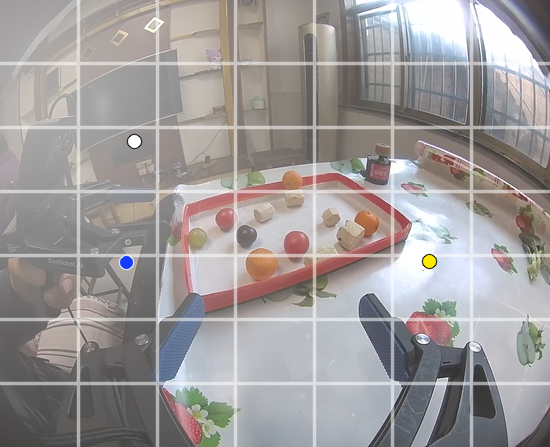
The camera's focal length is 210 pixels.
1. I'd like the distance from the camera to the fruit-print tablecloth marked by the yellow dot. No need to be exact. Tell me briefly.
About 24cm.
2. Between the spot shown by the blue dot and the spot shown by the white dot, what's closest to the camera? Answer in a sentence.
The spot shown by the blue dot is nearer the lens.
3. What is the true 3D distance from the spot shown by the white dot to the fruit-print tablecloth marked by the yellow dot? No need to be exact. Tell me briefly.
Somewhere around 237cm.
